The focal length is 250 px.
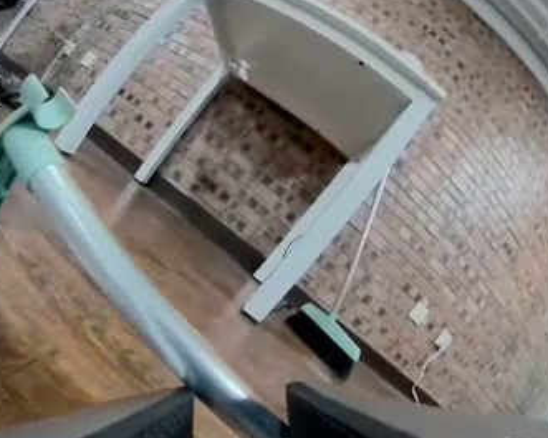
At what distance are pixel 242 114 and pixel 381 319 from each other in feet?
3.861

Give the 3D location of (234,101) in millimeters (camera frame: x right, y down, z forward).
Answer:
(-173, -563, 1147)

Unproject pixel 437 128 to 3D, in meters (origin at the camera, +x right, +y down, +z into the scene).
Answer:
(0.855, -0.489, 1.213)

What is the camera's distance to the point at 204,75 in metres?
1.147

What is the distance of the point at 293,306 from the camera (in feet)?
3.594

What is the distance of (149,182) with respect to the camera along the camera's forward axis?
3.581 ft

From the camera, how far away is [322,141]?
116.2cm

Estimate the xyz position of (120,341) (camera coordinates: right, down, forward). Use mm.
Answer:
(-128, 101, 166)

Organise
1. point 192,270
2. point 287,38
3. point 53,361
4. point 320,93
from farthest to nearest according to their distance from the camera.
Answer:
point 320,93, point 287,38, point 192,270, point 53,361

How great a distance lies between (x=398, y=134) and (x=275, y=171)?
24.51 inches

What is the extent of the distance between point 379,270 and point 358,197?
0.705 m

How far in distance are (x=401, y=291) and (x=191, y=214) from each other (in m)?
1.070

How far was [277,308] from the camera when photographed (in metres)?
0.841

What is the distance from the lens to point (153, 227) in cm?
57.8

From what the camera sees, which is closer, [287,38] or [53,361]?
[53,361]

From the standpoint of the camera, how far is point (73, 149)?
0.575 metres

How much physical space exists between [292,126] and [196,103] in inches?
17.48

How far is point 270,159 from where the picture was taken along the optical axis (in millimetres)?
1142

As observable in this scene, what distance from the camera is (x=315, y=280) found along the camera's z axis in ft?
3.681

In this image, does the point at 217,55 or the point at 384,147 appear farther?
the point at 217,55

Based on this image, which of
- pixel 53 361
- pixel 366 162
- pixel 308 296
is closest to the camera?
pixel 53 361

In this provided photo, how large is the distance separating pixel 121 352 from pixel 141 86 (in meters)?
1.368

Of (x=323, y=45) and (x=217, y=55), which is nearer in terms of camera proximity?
(x=323, y=45)
